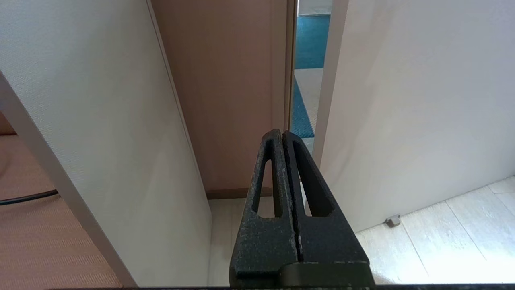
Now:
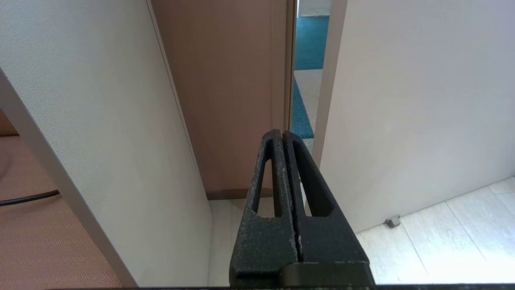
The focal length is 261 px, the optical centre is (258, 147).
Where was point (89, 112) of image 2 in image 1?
[88, 111]
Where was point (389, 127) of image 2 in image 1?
[389, 127]
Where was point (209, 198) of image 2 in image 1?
[209, 197]
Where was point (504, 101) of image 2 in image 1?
[505, 101]
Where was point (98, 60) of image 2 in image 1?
[97, 59]
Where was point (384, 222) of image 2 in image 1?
[384, 221]
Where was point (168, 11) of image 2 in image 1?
[168, 10]
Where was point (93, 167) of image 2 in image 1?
[93, 167]
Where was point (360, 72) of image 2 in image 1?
[361, 72]
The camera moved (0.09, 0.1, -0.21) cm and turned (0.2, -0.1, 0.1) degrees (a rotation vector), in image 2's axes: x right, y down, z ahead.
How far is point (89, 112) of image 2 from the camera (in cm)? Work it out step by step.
Match in image 1: (88, 111)
Lens distortion: small
Corrected for the turn = (88, 111) rotated by (-0.2, 0.1, -0.1) degrees = (89, 112)
Parallax in x = 89 - 89 = 0 px, too small to triangulate
Depth by eye ≈ 29.4 cm
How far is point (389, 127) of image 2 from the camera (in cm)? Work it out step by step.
Match in image 1: (389, 127)
Lens distortion: small
Corrected for the turn = (389, 127) rotated by (-0.2, 0.1, -0.1) degrees = (390, 128)
Parallax in x = 390 - 389 = 1 px, too small to triangulate
Depth by eye ≈ 55.1 cm
